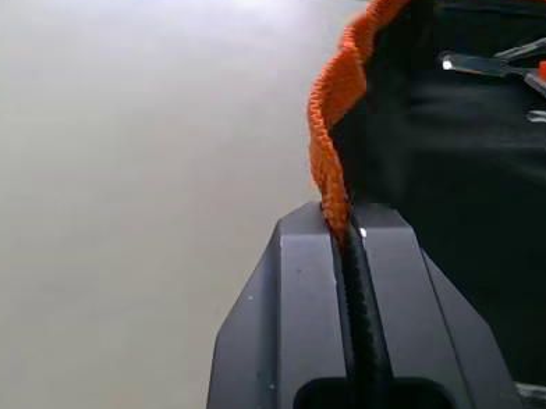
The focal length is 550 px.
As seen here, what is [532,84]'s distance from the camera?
166 mm

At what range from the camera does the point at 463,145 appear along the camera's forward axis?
0.145 m

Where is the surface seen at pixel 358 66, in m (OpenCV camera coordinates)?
(0.019, -0.032, 0.122)

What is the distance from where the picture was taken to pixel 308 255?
7.3 cm

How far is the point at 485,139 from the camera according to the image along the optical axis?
148 millimetres

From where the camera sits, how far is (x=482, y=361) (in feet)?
0.206

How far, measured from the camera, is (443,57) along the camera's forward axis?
0.585 feet

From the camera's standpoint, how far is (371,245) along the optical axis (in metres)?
0.074

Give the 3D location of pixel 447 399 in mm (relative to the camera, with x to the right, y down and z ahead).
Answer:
(19, 21, 60)

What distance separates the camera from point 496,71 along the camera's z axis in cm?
17.2

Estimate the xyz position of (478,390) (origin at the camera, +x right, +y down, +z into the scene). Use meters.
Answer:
(0.023, 0.020, 0.061)

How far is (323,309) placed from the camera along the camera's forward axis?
2.59 inches
